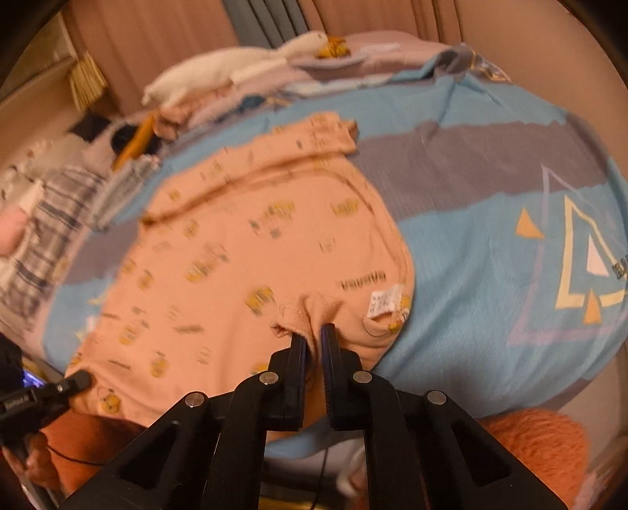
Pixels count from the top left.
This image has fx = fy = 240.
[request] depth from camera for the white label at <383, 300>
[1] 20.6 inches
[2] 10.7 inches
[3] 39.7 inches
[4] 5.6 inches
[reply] 4
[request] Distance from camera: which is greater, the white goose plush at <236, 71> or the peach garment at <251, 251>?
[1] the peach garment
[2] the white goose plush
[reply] 2
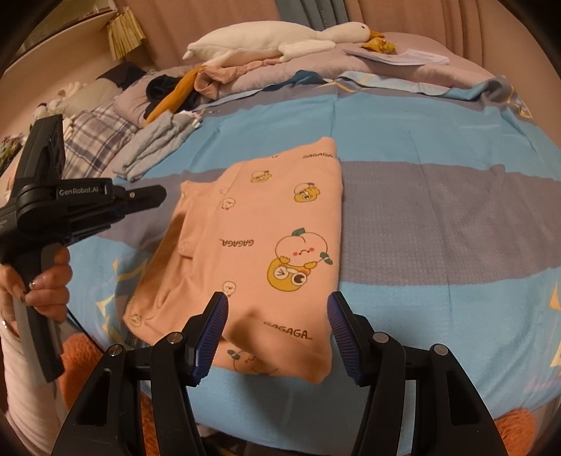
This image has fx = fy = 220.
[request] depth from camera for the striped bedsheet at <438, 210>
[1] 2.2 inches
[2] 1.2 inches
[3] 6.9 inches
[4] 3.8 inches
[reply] 3
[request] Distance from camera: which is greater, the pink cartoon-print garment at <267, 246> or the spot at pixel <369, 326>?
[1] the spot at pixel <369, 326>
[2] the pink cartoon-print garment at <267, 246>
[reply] 2
